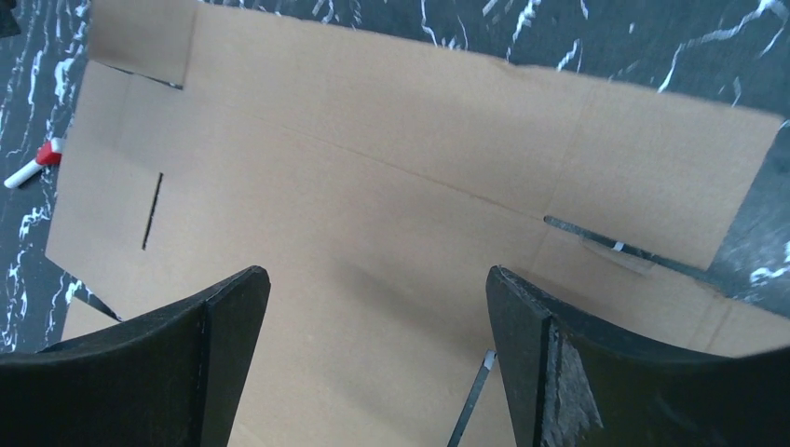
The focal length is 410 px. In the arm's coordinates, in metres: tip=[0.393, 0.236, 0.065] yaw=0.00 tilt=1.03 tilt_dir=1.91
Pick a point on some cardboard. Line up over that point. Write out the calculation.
Cardboard: pixel (358, 160)
Spot straight below the gripper: (427, 270)
Error right in the picture ≈ -0.038 m
Error up in the picture ≈ 0.057 m
Picture right, in the arm's axes = (cos(yaw), sin(yaw)) = (cos(0.00), sin(0.00)) = (1.000, 0.000)
Picture up, in the arm's axes = (-sin(yaw), cos(yaw)) = (0.000, 1.000)
Move = error right × picture right + error up × picture up = -0.038 × (1.000, 0.000) + 0.057 × (0.000, 1.000) = (-0.038, 0.057) m
Goal = tip + move = (0.393, 0.236) + (-0.038, 0.057) = (0.355, 0.293) m
Length of the move = √((-0.038)² + 0.057²) = 0.069 m
Lined up before moving (within 0.02 m)? 0.069 ≥ 0.02, so no
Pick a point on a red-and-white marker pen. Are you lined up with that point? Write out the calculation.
Red-and-white marker pen: pixel (47, 157)
Spot straight below the gripper: (427, 270)
Error right in the picture ≈ -0.357 m
Error up in the picture ≈ 0.095 m
Picture right, in the arm's axes = (cos(yaw), sin(yaw)) = (cos(0.00), sin(0.00)) = (1.000, 0.000)
Picture up, in the arm's axes = (-sin(yaw), cos(yaw)) = (0.000, 1.000)
Move = error right × picture right + error up × picture up = -0.357 × (1.000, 0.000) + 0.095 × (0.000, 1.000) = (-0.357, 0.095) m
Goal = tip + move = (0.393, 0.236) + (-0.357, 0.095) = (0.036, 0.331) m
Length of the move = √((-0.357)² + 0.095²) = 0.369 m
Lined up (within 0.02 m)? 0.369 ≥ 0.02, so no
